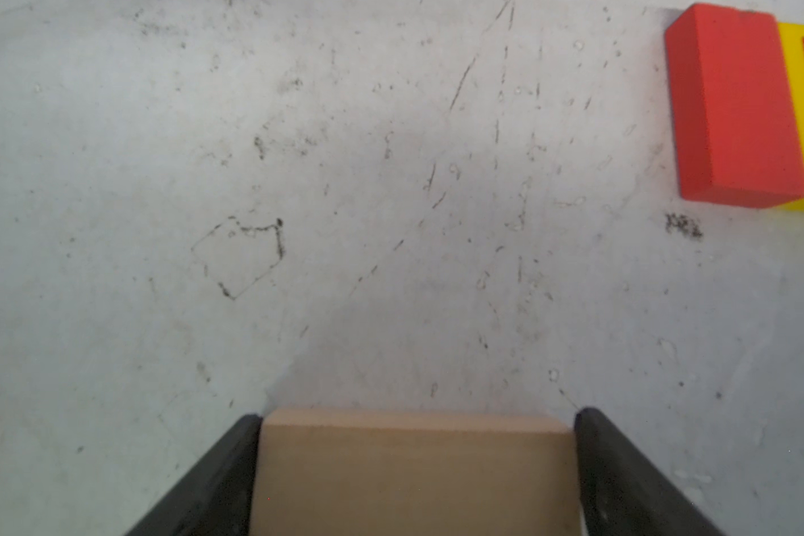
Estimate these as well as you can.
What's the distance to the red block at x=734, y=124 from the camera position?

116 mm

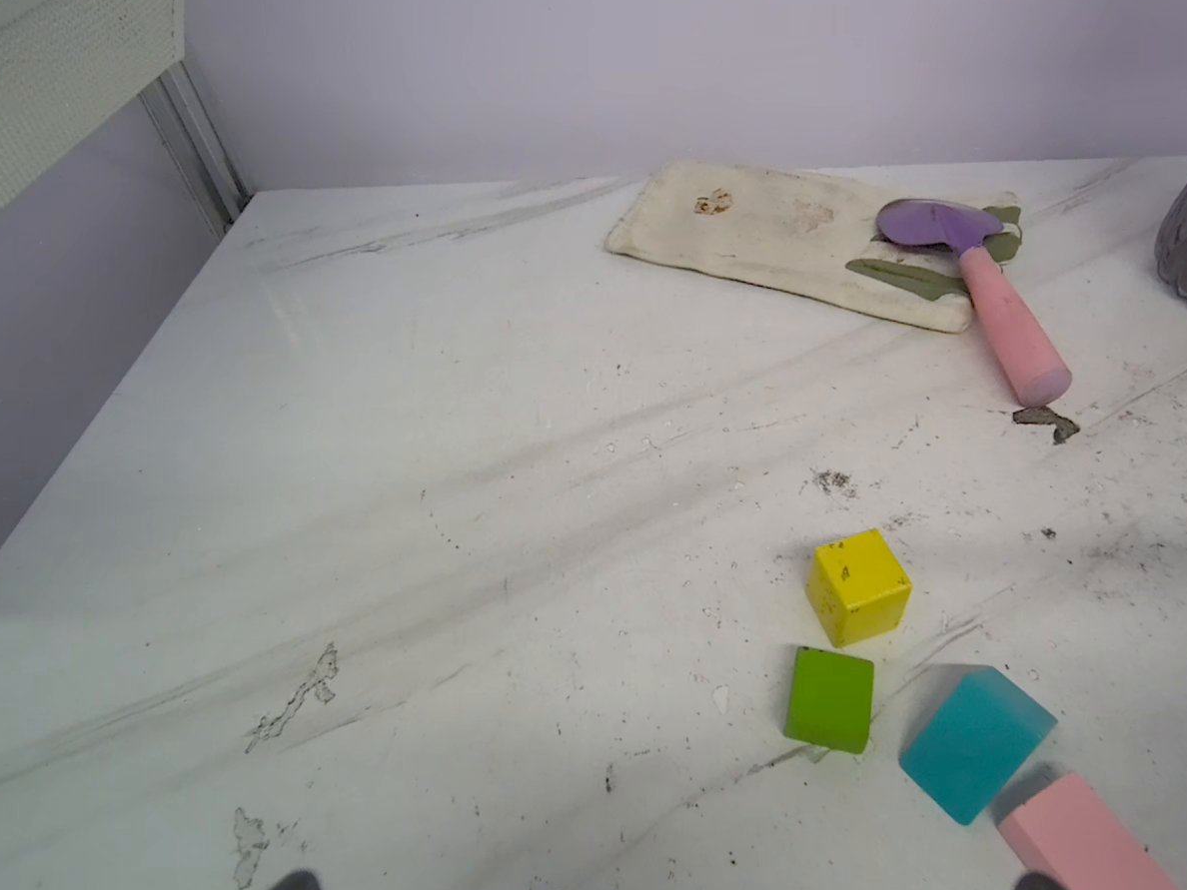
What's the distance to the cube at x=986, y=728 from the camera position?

234 mm

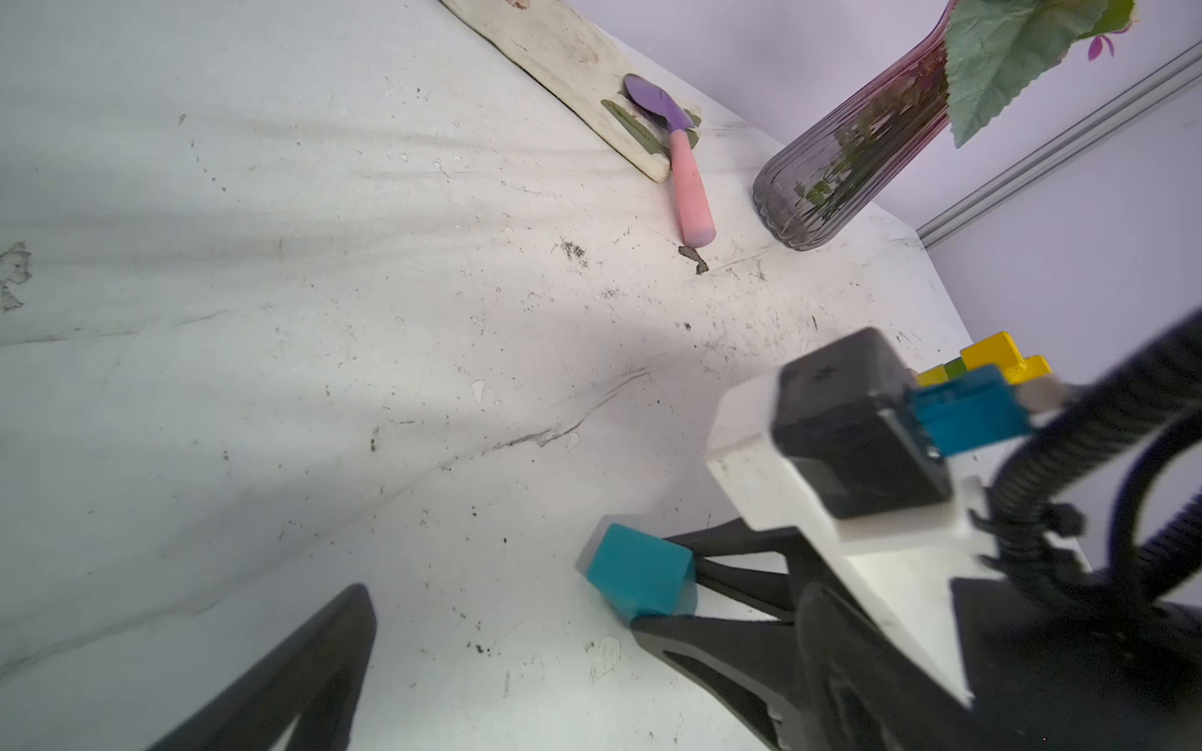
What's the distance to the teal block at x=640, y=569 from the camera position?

187 mm

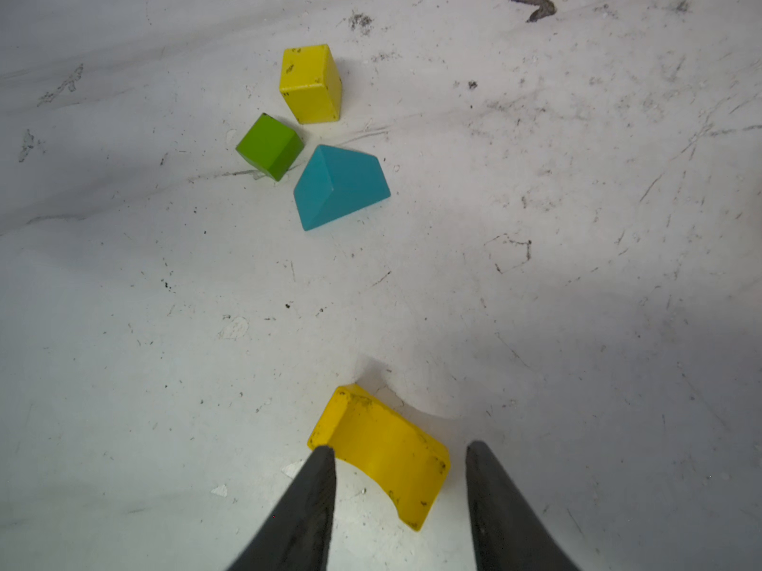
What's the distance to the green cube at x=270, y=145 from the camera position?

203 mm

